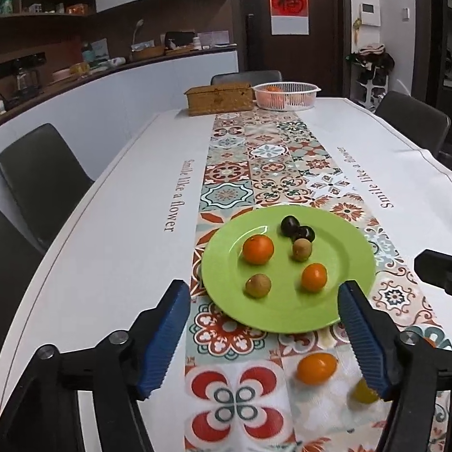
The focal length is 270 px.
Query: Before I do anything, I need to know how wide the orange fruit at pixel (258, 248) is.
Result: About 39 millimetres
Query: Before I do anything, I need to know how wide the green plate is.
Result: About 213 millimetres
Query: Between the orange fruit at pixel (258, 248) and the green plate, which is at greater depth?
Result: The orange fruit
